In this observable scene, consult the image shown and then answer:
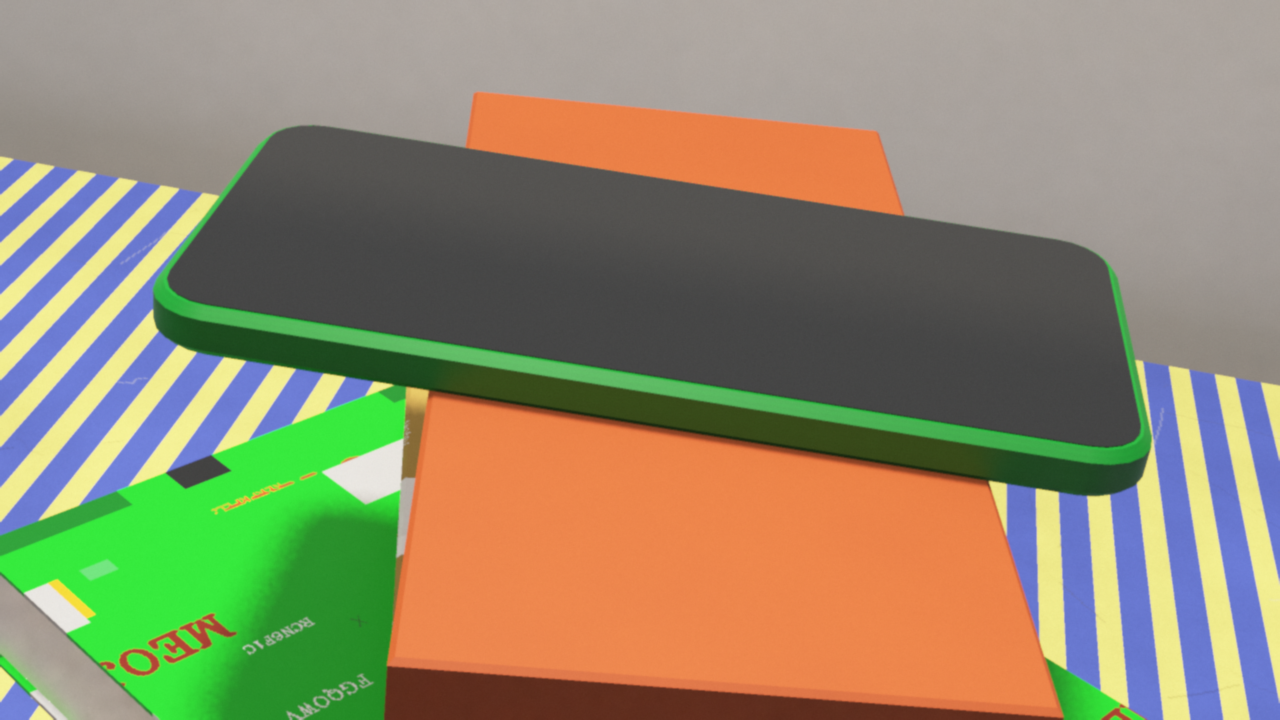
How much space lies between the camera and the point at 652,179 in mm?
328

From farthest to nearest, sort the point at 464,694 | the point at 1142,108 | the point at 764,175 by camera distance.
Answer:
the point at 1142,108
the point at 764,175
the point at 464,694

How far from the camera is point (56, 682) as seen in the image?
352mm

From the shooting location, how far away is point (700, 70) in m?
0.65

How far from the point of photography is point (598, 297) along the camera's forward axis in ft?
0.95

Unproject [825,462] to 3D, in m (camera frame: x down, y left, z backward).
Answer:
(0.015, -0.026, -0.271)

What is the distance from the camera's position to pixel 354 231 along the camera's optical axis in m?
0.30

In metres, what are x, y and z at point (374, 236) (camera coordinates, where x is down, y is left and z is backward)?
(-0.019, 0.042, -0.298)

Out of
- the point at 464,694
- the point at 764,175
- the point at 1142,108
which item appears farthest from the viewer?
the point at 1142,108

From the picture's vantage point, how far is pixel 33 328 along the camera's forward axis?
573 millimetres

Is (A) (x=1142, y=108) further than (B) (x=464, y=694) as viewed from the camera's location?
Yes

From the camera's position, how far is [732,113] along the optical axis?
653 mm

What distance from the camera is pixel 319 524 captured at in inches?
14.76

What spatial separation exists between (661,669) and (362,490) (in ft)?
0.56

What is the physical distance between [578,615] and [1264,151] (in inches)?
18.07

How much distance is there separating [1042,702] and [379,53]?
479mm

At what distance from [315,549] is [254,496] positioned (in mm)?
21

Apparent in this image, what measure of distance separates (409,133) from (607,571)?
45.4cm

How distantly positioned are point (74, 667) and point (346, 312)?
0.360 ft

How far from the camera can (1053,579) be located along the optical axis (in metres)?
0.52

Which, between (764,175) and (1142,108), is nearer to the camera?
(764,175)

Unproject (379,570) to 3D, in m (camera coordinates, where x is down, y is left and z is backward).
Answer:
(0.040, 0.050, -0.364)

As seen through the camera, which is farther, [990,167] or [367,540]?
[990,167]
